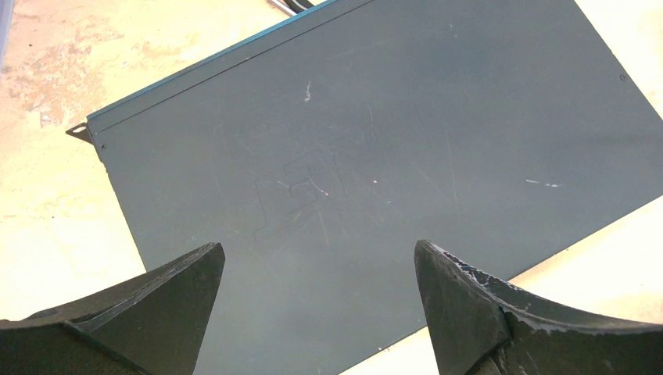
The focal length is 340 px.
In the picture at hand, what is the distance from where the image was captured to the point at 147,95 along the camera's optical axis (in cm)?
29.9

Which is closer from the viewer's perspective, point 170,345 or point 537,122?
point 170,345

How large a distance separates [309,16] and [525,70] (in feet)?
0.65

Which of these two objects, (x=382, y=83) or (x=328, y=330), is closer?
(x=328, y=330)

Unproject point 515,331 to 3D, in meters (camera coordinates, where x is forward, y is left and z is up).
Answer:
(0.067, -0.036, -0.028)

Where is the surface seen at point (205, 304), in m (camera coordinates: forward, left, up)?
(0.127, 0.050, -0.043)

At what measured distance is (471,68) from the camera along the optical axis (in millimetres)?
294

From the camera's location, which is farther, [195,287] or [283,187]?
[283,187]

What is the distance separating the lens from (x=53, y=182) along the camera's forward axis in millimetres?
330

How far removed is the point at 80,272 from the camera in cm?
31.6

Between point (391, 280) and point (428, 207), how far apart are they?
65 millimetres

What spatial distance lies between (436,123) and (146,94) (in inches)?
10.15

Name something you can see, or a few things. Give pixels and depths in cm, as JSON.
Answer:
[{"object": "dark panel", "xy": [375, 140], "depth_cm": 28.5}]

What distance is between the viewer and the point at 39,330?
2.20 inches

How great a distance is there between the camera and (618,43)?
1.116 feet

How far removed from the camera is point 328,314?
0.26 metres

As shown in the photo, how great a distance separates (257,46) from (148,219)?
18.0cm

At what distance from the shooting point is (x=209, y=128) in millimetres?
292
